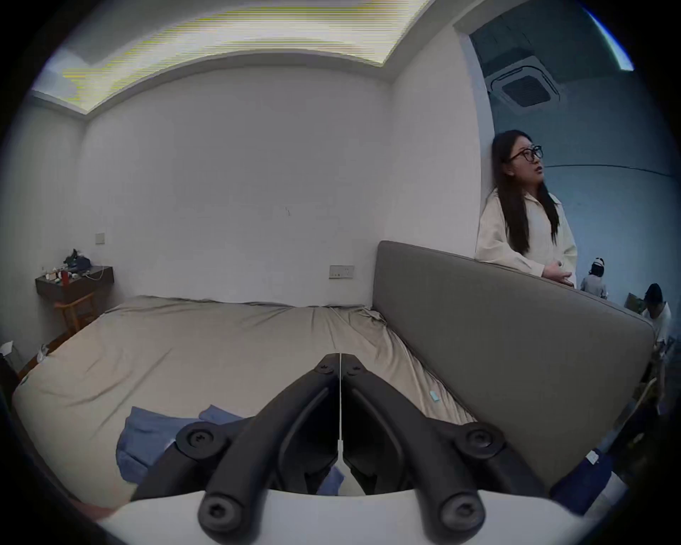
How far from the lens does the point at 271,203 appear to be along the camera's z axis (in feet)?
3.973

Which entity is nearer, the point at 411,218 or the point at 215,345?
the point at 215,345

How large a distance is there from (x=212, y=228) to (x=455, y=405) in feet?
5.232

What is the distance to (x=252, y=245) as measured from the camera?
124.4 cm

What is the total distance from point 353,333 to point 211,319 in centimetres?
83.4

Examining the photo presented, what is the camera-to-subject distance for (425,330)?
820 mm

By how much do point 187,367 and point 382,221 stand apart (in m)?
1.431

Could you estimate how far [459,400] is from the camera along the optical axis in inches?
21.65

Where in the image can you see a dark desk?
(73, 283)

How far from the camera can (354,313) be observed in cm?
136.0

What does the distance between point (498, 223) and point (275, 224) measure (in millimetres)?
1205

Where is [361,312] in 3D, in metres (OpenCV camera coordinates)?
(0.146, 0.273, 1.381)

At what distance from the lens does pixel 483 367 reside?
0.485m

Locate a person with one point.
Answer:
(527, 228)

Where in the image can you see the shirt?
(147, 434)

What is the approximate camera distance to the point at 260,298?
1337 mm

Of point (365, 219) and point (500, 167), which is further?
point (365, 219)

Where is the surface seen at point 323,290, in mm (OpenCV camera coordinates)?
(-121, 120, 1424)

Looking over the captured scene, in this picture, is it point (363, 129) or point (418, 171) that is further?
point (363, 129)

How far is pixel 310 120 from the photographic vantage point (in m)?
1.123
